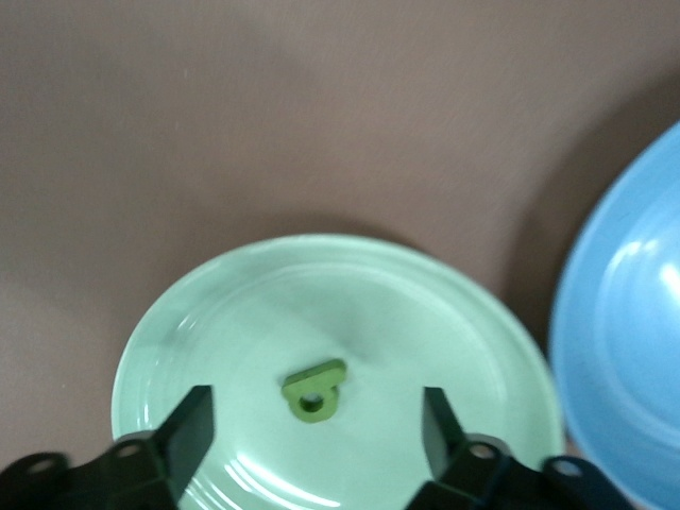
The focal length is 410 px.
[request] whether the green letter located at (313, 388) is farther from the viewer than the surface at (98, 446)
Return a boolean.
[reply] False
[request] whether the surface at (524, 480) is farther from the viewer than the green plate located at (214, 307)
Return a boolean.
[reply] False
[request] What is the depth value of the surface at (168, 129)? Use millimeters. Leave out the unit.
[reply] 174
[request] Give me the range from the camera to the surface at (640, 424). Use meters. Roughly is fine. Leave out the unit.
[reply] 0.19
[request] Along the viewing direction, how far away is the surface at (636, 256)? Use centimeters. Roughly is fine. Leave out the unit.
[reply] 17
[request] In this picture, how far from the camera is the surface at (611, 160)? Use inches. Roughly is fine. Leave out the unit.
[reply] 6
